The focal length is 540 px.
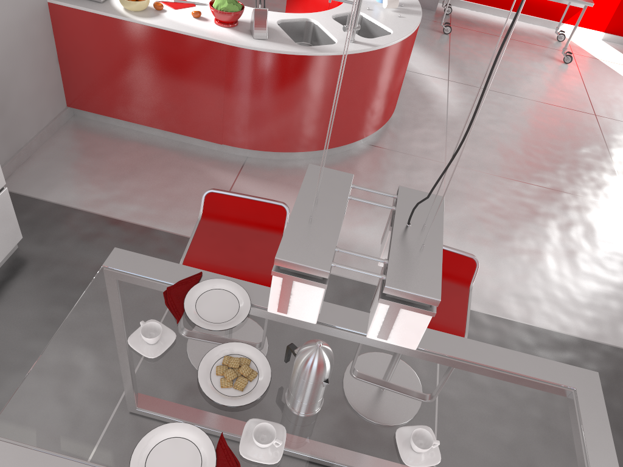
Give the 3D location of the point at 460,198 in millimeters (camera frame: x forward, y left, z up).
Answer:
(4062, -1125, 263)

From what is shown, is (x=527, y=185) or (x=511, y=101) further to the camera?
(x=511, y=101)

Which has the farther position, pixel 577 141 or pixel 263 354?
pixel 577 141

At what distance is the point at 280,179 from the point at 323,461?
2670mm

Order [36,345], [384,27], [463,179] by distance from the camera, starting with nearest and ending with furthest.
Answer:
[36,345] < [384,27] < [463,179]

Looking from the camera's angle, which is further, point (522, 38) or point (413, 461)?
point (522, 38)

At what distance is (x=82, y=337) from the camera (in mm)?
1609

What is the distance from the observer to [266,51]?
3433 mm

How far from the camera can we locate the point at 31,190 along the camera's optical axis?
3445 mm

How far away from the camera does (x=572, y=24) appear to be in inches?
273

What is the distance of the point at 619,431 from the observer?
9.22 ft

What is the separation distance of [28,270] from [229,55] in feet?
5.82

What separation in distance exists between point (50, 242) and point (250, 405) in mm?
2159

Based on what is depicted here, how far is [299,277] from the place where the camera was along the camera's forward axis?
97cm

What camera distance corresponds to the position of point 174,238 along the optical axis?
3.33m

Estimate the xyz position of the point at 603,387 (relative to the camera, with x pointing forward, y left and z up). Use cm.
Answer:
(300, -162, -86)

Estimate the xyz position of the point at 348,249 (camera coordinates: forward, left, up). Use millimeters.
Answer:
(3486, -242, -104)

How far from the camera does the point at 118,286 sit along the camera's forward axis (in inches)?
69.5

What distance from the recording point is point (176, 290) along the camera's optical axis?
1.79 meters

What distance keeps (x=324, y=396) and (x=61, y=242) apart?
223 cm

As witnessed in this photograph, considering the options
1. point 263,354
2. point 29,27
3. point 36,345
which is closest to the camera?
point 263,354

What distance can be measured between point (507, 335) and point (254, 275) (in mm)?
1726

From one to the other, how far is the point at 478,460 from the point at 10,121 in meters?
3.32
